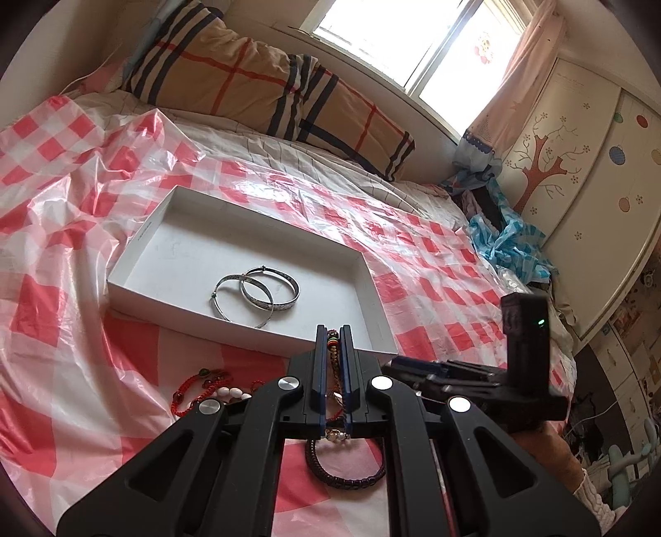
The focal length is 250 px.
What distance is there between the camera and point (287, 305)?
272 mm

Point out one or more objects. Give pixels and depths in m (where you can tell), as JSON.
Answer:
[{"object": "shallow white box", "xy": [136, 244], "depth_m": 0.197}, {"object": "dark braided leather band", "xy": [343, 475]}]

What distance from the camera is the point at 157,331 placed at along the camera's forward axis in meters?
0.17

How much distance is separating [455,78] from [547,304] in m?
1.58

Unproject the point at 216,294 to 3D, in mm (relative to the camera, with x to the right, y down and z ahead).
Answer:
(-113, 25, 238)

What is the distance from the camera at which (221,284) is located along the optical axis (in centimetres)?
25.1

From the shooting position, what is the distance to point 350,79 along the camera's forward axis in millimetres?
849

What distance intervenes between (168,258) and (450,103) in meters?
1.64

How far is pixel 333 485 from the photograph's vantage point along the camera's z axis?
14.0cm

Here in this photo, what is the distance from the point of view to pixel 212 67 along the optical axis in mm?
529

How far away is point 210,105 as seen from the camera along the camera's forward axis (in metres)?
0.60

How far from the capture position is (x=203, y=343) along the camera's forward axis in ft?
0.62

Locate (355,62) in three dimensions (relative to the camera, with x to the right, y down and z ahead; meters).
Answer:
(0.111, -0.884, 0.818)

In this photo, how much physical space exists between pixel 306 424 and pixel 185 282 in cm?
21.5

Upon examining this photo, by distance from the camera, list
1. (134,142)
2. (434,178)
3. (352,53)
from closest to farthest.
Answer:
1. (134,142)
2. (352,53)
3. (434,178)

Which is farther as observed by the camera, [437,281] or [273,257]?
[437,281]

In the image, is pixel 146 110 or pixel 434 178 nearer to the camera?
pixel 146 110

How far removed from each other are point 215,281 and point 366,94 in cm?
105.4
